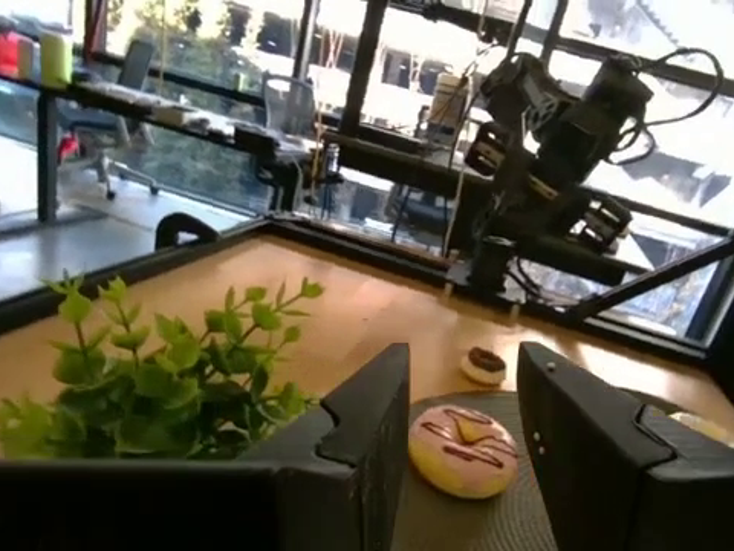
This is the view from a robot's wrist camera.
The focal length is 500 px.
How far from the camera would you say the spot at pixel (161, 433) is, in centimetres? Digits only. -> 16.4
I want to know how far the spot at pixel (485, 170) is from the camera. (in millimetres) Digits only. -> 547
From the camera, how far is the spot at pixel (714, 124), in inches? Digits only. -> 105.1
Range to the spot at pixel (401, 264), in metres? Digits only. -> 0.779
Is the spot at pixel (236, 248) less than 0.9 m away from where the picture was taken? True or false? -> true
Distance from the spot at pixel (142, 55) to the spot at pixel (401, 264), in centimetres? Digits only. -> 315.3
